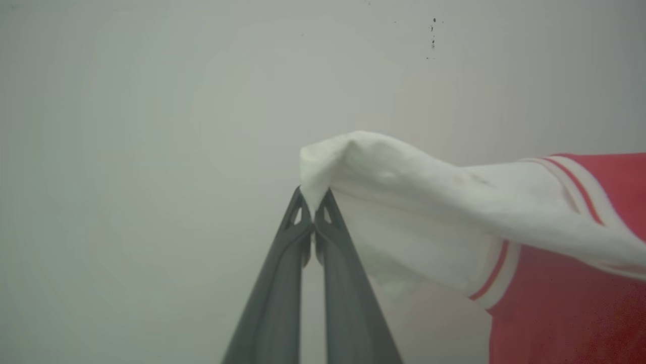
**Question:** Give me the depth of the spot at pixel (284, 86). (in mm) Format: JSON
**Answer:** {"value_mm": 368}

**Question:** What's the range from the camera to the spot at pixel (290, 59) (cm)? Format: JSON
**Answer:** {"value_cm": 36.7}

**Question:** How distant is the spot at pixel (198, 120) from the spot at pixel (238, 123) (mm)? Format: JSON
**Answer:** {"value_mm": 57}

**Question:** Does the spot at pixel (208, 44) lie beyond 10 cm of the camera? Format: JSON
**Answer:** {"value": true}

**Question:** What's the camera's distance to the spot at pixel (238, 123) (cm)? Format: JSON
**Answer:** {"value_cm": 37.0}

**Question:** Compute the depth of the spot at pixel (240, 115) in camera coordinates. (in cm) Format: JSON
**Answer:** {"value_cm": 36.8}

